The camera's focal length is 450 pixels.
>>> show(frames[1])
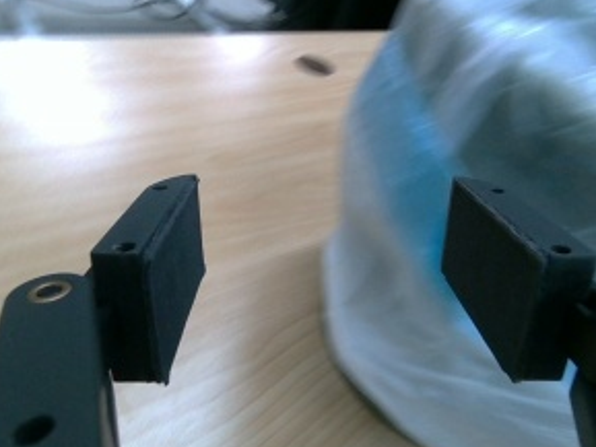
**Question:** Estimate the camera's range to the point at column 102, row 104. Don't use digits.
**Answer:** Three hundred eighty-two millimetres

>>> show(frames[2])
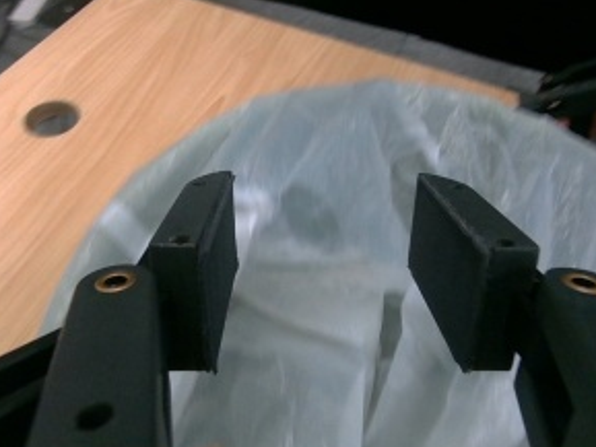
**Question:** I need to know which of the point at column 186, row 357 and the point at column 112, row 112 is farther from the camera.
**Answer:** The point at column 112, row 112

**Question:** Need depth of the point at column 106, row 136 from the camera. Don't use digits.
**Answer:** Four hundred fifteen millimetres

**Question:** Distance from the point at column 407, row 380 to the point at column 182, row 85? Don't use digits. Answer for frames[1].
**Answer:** Three hundred forty-seven millimetres

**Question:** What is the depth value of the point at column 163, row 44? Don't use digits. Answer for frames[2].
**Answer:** Five hundred millimetres

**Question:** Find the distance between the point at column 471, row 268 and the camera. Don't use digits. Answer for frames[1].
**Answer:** One hundred one millimetres

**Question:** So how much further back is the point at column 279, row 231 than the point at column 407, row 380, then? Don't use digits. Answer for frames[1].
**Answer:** One hundred nine millimetres

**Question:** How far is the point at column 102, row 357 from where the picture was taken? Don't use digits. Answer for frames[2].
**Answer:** Sixty millimetres

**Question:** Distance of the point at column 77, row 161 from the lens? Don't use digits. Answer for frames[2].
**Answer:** Three hundred ninety-five millimetres

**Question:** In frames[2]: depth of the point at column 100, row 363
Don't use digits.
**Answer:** Fifty-nine millimetres

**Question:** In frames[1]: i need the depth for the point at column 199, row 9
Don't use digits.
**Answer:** One thousand nine hundred ninety-nine millimetres

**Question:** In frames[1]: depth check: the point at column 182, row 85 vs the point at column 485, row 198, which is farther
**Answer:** The point at column 182, row 85

